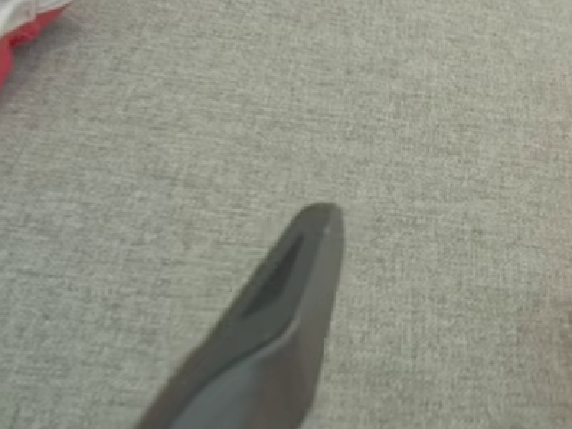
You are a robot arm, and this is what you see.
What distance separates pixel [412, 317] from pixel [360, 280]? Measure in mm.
Approx. 14 millimeters.
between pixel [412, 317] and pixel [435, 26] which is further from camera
Pixel [435, 26].
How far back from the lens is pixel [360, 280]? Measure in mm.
Approx. 154 millimeters.
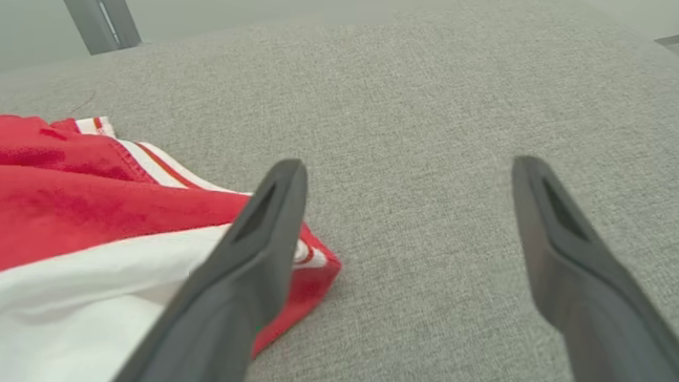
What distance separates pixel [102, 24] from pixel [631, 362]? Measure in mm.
Approx. 746 millimeters.
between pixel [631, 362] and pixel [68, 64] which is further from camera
Pixel [68, 64].
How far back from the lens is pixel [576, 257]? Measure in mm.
Approx. 80 millimeters.
